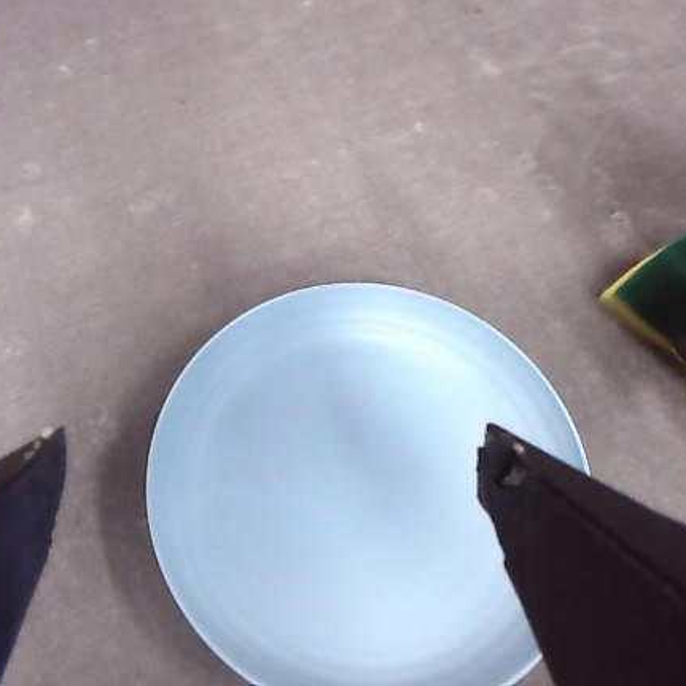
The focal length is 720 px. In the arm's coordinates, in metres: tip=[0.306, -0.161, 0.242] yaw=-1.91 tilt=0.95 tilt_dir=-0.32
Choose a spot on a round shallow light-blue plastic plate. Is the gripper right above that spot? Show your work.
Round shallow light-blue plastic plate: at (322, 535)
Where the gripper would land: (288, 668)
Offset right in the image ~ 0.016 m
Offset up in the image ~ 0.057 m
Image right, in the arm's axes = (cos(yaw), sin(yaw)) = (cos(-1.91), sin(-1.91)) = (-0.333, -0.943)
Image up, in the arm's axes = (-sin(yaw), cos(yaw)) = (0.943, -0.333)
Move = offset right * image right + offset up * image up = 0.016 * (-0.333, -0.943) + 0.057 * (0.943, -0.333) = (0.048, -0.034) m
New position = tip + move = (0.306, -0.161) + (0.048, -0.034) = (0.354, -0.195) m
Distance to move = sqrt(0.048**2 + (-0.034)**2) = 0.059 m
Lined up (within 0.02 m)? 0.059 >= 0.02, so no
